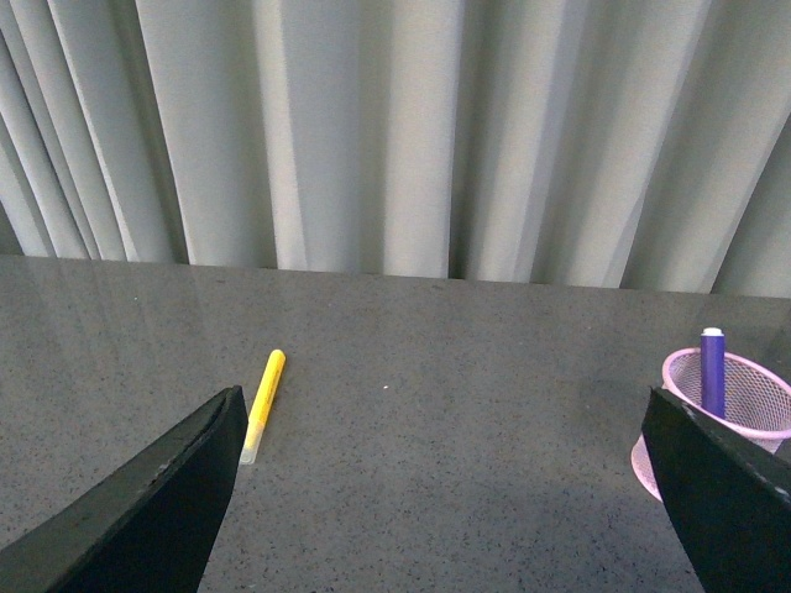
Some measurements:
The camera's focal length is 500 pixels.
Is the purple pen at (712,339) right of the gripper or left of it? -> right
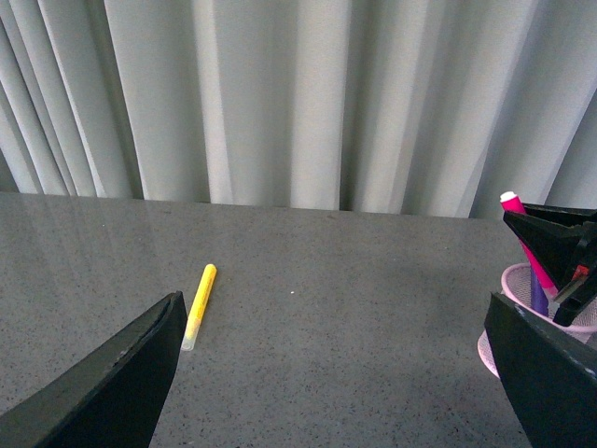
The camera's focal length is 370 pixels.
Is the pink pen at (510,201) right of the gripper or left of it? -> right
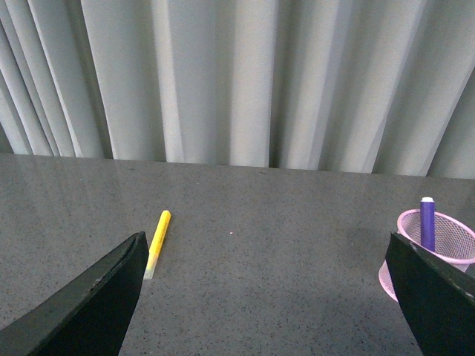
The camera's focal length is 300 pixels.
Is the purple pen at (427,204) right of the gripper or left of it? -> right
